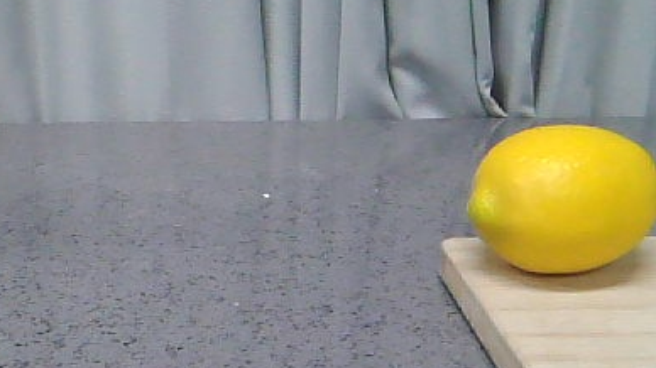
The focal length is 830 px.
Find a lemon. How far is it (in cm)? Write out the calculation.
Location: (565, 196)
Edge pixels: (564, 125), (564, 272)
Size in the image = 272 − 125 = 147 px
Real size ≈ 6.3 cm
Distance = focal length × real size / size in the image = 830 × 6.3 / 147 = 35.6 cm
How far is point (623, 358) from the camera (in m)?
0.303
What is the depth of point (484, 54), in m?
0.706
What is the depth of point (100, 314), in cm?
37.5
